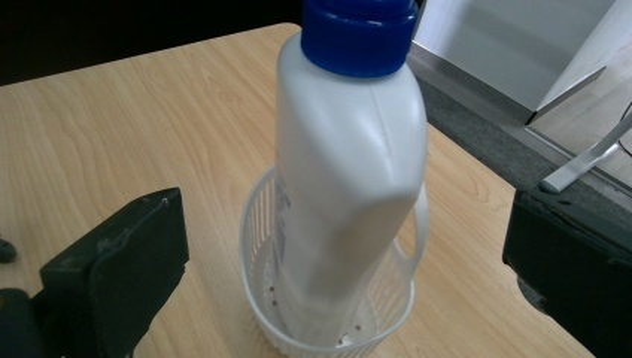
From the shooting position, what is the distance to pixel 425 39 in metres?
1.651

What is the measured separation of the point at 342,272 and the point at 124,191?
0.268m

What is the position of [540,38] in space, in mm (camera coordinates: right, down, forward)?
(875, -547, 1251)

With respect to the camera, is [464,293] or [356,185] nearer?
[356,185]

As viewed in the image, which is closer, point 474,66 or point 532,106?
point 532,106

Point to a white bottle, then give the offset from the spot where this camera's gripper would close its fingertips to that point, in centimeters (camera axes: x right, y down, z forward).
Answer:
[346, 179], offset (0.1, -0.6, -0.9)

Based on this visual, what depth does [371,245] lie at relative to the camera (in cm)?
12.6

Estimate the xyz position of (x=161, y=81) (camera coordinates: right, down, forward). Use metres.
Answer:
(-0.211, -0.134, 0.444)

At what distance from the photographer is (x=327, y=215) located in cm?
12.0

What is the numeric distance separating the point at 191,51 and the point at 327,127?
1.552 feet

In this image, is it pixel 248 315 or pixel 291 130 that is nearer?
pixel 291 130

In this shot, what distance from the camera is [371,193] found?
101mm

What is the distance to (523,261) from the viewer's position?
8.1 centimetres

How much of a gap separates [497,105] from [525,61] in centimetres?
21.2

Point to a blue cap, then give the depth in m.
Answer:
(359, 35), 0.099 m

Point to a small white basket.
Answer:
(260, 297)

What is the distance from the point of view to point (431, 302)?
271 mm

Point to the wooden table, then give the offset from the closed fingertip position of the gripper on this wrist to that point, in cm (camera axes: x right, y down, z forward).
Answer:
[97,134], offset (-25.8, -5.6, 25.6)

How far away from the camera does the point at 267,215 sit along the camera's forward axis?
0.231 metres

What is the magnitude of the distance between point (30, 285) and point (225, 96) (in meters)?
0.284

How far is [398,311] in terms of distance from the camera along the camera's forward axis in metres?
0.180
